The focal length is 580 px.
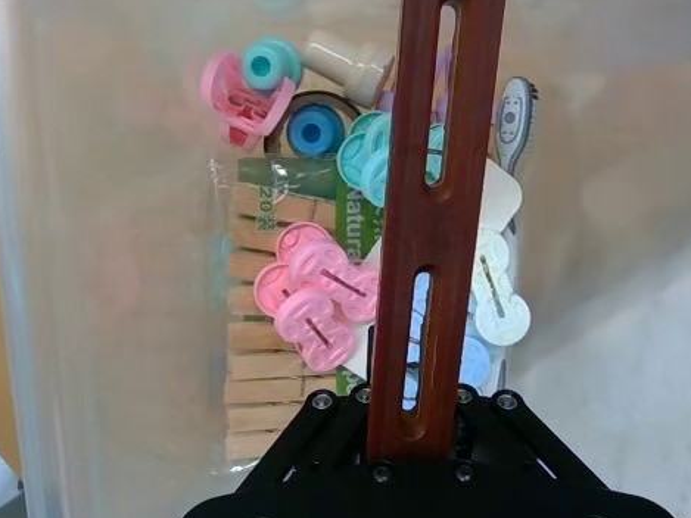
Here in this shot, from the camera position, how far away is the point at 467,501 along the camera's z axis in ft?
0.370

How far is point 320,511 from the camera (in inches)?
4.42

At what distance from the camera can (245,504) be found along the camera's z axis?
0.376 ft

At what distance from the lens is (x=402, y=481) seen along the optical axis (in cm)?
11.8
